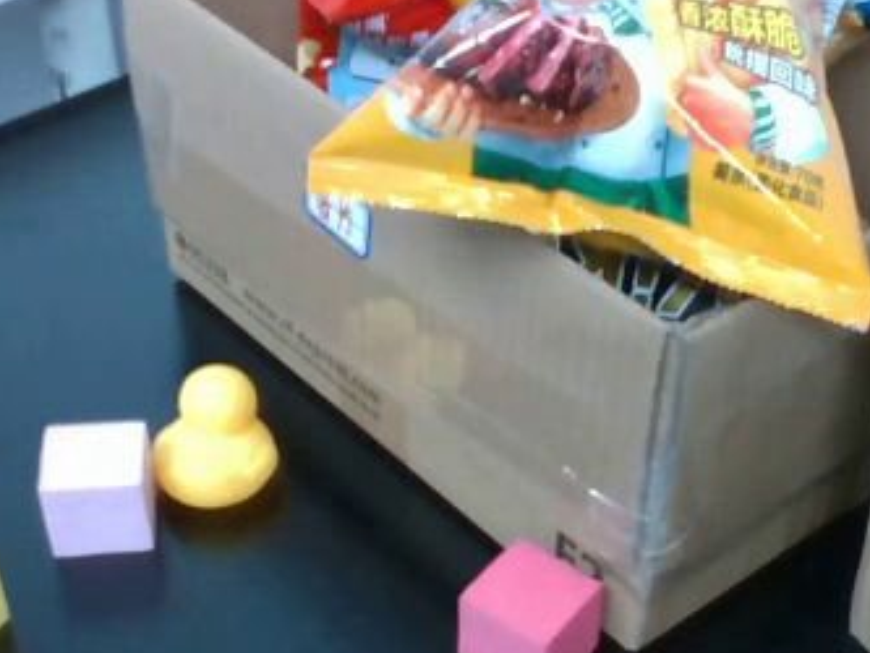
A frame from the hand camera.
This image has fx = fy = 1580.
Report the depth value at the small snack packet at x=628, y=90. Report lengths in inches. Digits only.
18.1

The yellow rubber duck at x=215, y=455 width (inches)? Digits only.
1.7

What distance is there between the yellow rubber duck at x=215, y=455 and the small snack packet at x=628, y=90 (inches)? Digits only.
9.5

